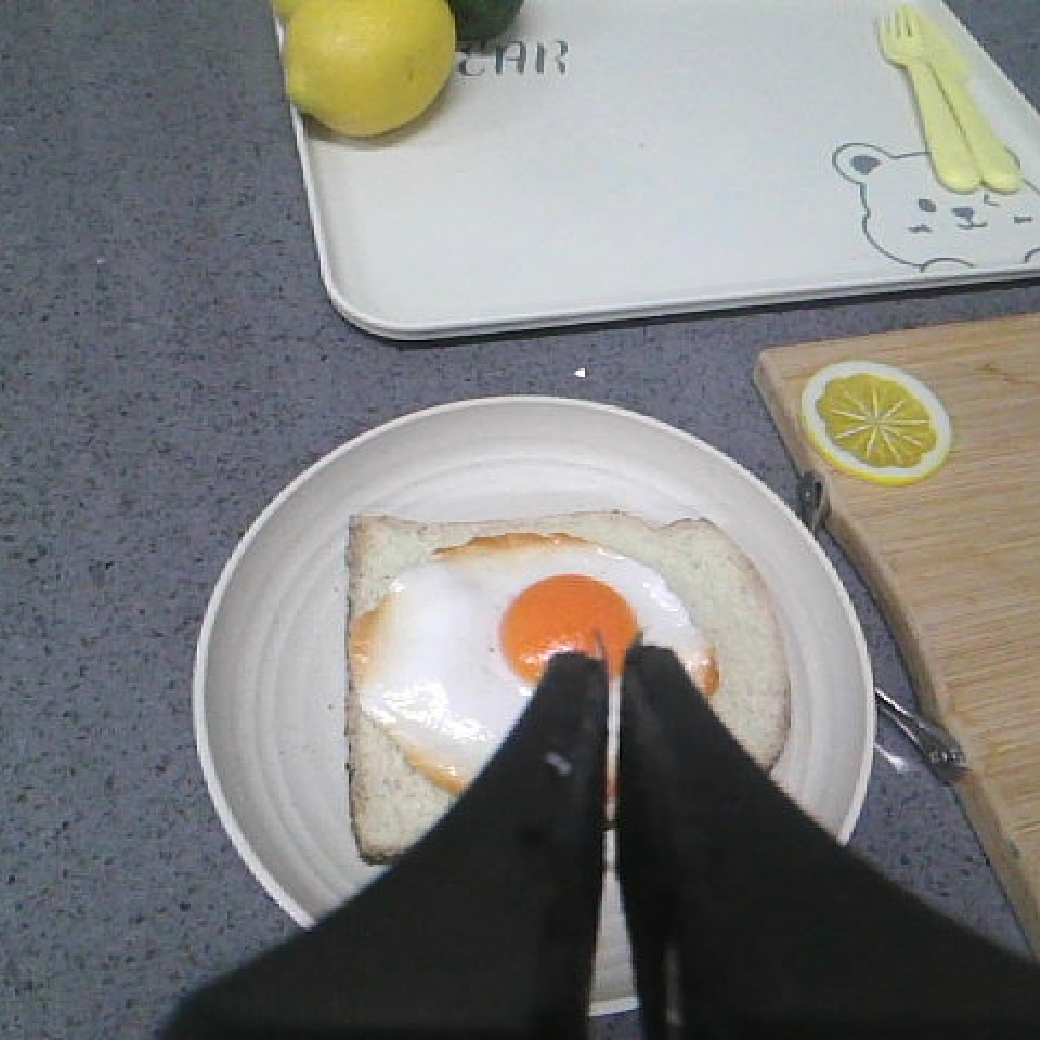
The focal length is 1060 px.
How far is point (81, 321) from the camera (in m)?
0.40
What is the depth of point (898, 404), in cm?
40.6
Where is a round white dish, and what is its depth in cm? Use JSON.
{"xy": [287, 629], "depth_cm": 33.0}
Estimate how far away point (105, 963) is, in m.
0.27
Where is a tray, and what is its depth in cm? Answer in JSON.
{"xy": [653, 206], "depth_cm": 48.6}
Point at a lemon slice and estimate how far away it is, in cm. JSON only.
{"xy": [874, 423], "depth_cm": 39.8}
